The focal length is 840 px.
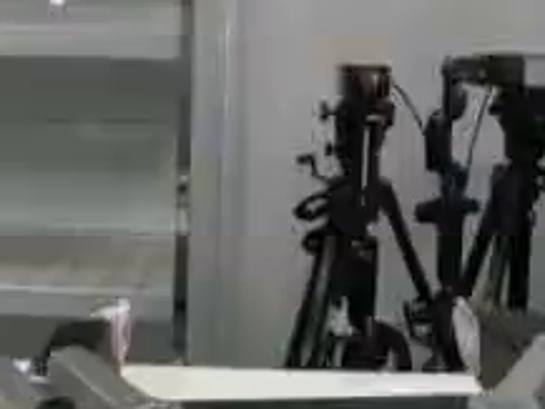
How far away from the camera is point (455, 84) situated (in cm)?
126.3

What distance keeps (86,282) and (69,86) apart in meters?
0.458

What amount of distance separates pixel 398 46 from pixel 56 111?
699 mm

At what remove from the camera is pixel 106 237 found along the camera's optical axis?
1.495 metres

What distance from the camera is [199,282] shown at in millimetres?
1661

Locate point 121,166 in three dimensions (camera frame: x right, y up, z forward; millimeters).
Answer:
(-277, 71, 1536)

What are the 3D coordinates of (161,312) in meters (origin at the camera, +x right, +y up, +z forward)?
(-0.149, -0.145, 1.143)

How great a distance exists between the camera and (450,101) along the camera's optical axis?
1.265 m

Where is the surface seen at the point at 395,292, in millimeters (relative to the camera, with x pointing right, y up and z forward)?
(233, -164, 1588)

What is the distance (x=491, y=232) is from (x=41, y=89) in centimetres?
83.6

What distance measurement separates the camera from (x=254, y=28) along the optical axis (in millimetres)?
1690

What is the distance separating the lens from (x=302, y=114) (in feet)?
5.605

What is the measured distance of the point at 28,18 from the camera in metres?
1.550

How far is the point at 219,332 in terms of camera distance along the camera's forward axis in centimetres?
171.9

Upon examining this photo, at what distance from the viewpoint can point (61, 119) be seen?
1.528 m
